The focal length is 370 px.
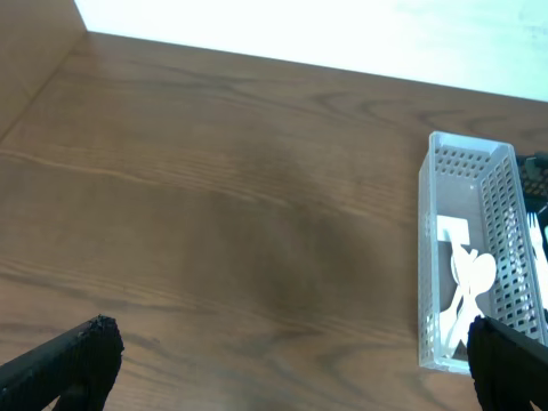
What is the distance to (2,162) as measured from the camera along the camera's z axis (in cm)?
63.0

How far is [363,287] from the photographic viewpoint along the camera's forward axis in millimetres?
520

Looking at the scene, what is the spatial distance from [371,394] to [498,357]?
16.75 inches

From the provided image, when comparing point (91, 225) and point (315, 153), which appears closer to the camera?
point (91, 225)

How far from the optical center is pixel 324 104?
706mm

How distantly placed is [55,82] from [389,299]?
727 millimetres

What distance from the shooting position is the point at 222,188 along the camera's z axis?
60.4 centimetres

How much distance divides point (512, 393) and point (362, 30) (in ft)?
2.333

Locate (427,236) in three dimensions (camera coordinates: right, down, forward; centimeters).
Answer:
(20.9, 4.3, 49.5)

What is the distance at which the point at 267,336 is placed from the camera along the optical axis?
1.592 feet

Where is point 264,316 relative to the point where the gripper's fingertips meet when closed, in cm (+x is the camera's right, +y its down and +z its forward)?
(-1.6, 11.6, 40.3)

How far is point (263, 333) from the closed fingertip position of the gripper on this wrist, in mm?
415

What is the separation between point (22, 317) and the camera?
496 mm

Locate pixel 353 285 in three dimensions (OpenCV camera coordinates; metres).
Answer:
(0.112, 0.114, 0.521)

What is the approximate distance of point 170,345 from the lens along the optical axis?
0.479 metres

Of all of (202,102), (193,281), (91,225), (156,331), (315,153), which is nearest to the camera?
(156,331)

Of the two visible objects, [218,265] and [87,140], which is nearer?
[218,265]

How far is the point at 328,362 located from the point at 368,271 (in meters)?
0.140

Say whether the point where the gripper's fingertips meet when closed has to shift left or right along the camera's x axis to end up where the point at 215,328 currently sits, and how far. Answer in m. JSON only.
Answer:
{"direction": "left", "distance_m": 0.080}

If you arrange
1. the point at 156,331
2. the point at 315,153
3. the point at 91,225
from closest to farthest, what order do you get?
the point at 156,331, the point at 91,225, the point at 315,153

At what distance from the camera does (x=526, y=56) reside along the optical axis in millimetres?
650

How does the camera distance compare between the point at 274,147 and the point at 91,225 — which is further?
the point at 274,147

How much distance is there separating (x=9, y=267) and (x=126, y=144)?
0.836 feet

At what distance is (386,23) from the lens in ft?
2.156

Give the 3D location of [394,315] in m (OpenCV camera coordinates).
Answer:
(0.165, 0.151, 0.499)

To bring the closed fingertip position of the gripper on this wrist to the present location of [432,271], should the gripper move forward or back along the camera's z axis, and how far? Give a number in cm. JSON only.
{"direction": "forward", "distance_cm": 35.0}

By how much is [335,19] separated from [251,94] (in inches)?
8.03
